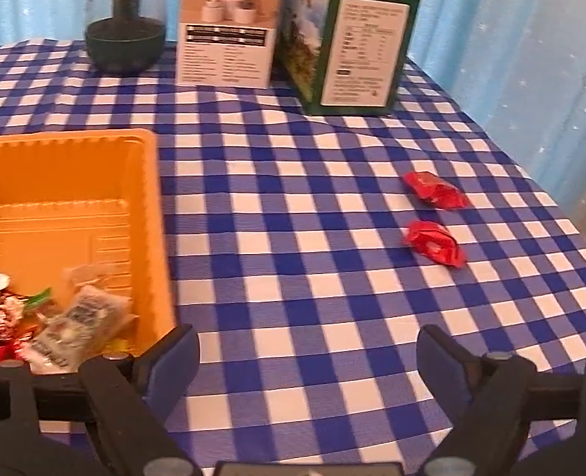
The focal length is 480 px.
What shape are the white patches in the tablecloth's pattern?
Roughly square
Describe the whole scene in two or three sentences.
A table is covered with a blue and white checked cloth, with an orange bin of wrapped items on the left and small red wrapped pieces lying on the right. At the back are a dark round-based object and some printed packaging, with light blue curtains behind. Dark gripper fingers show at the bottom edge.
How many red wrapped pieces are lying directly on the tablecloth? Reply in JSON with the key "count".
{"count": 2}
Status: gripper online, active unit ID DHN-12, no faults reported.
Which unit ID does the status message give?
DHN-12
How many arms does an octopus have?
Eight arms
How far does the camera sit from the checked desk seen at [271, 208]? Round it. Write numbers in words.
forty-eight centimetres
